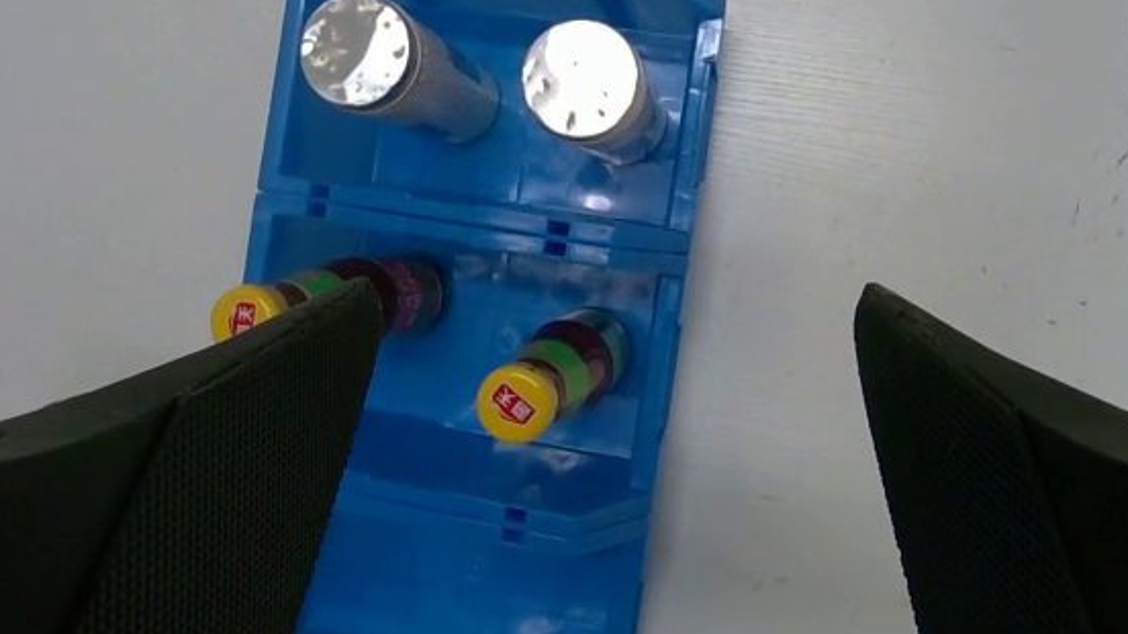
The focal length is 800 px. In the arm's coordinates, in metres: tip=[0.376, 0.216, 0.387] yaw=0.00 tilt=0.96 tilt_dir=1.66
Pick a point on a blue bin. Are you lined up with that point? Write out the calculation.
Blue bin: pixel (481, 561)
Where the gripper would land if lowered vertically: (714, 272)
Offset right in the image ≈ -0.153 m
Offset up in the image ≈ -0.193 m
Image right, in the arm's axes = (cos(yaw), sin(yaw)) = (cos(0.00), sin(0.00)) = (1.000, 0.000)
Image up, in the arm's axes = (-sin(yaw), cos(yaw)) = (0.000, 1.000)
Move = offset right × image right + offset up × image up = -0.153 × (1.000, 0.000) + (-0.193) × (0.000, 1.000) = (-0.153, -0.193) m
Target = tip + move = (0.376, 0.216) + (-0.153, -0.193) = (0.223, 0.023) m
Distance to move = √((-0.153)² + (-0.193)²) = 0.246 m
Lined up (within 0.02 m)? 0.246 ≥ 0.02, so no
